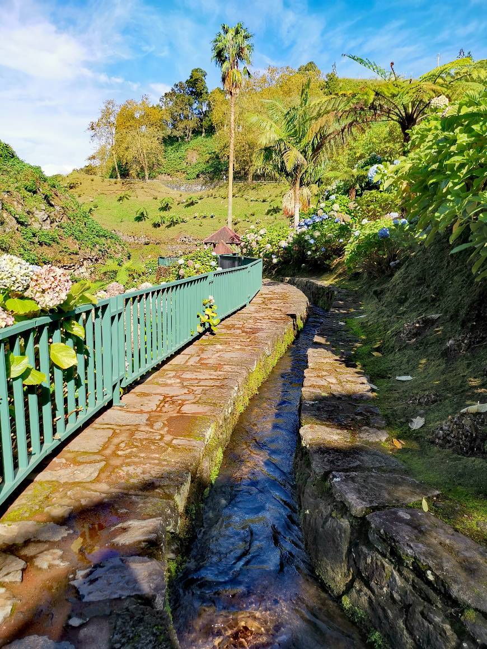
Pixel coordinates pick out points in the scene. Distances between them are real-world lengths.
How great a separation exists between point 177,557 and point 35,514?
0.83 meters

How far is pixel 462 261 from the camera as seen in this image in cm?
526

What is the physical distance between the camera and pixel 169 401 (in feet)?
13.3

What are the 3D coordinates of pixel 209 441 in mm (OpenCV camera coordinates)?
(-276, 940, 3428)

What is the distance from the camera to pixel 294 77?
45750 mm

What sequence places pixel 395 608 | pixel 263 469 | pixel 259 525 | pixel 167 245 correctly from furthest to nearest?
pixel 167 245
pixel 263 469
pixel 259 525
pixel 395 608

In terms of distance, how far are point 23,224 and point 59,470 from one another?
752 inches

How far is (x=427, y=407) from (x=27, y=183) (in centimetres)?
2113

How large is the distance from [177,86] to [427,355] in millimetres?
76973

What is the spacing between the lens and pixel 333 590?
2.43m

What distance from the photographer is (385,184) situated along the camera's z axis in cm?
426

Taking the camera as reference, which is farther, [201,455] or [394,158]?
[394,158]

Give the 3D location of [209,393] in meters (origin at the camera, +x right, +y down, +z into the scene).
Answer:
(-0.34, 0.69, 4.26)

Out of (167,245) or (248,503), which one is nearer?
(248,503)

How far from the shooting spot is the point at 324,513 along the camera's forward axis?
261cm

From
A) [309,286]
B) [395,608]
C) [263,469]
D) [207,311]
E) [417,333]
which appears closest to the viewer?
[395,608]

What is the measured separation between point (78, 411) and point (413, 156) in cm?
412

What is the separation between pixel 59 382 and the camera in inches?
112

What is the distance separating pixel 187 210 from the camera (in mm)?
41688

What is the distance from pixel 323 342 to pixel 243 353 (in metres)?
1.17

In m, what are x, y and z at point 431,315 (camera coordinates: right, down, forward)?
(2.24, -0.11, 5.08)

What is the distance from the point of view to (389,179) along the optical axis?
4.18m

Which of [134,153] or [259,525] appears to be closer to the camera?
[259,525]
